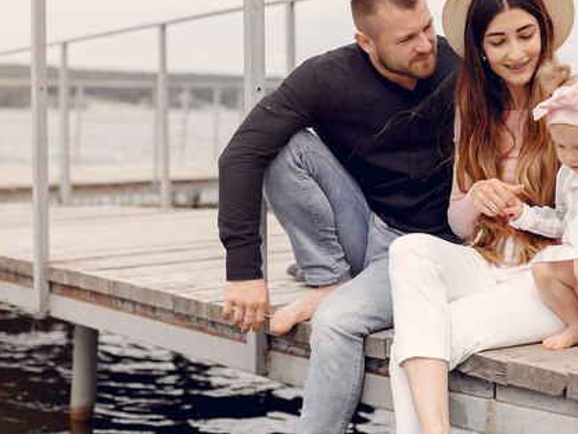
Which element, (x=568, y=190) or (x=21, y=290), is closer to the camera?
(x=568, y=190)

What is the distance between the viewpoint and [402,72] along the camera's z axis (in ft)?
8.77

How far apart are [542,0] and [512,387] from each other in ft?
2.73

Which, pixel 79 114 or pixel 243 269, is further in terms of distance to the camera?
pixel 79 114

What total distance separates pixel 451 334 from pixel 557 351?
207 mm

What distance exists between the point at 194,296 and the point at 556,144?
3.95 ft

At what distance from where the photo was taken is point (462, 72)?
2.63 m

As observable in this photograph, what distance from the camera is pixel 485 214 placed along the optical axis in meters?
2.51

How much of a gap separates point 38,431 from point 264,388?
1.06 meters

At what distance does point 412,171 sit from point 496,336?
534 mm

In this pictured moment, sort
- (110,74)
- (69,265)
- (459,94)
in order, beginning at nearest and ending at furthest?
(459,94)
(69,265)
(110,74)

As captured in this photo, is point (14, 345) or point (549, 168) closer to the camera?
point (549, 168)

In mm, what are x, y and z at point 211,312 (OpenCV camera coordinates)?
(-196, 242, 3072)

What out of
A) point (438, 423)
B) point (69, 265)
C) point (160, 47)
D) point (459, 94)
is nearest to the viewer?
point (438, 423)

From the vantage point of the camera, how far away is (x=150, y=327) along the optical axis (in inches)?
134

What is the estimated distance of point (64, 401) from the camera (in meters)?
4.96

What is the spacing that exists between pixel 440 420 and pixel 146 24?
443 centimetres

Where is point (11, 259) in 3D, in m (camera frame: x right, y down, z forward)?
(-0.93, 0.14, 4.11)

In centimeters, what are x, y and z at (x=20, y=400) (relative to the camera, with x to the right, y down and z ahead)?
(-110, 75, 496)

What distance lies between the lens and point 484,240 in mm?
2635

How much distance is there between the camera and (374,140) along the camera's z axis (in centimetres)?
273

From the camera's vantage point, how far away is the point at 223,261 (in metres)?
3.97

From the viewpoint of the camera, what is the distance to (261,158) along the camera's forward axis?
105 inches
